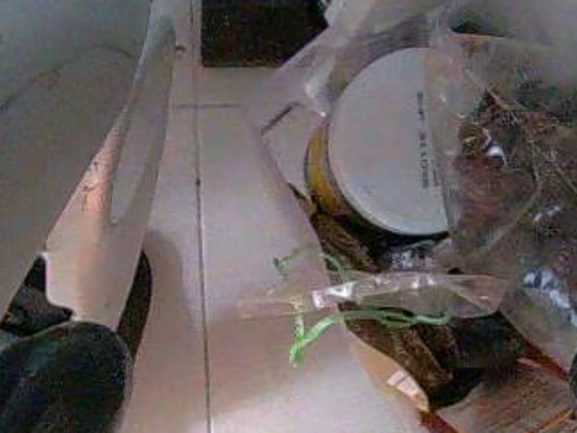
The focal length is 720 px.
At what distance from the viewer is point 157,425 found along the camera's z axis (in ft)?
1.72

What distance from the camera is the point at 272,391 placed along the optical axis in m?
0.54

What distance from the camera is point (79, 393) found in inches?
3.26

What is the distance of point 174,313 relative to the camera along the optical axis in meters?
0.54

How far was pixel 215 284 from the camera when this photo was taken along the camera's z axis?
1.780 feet
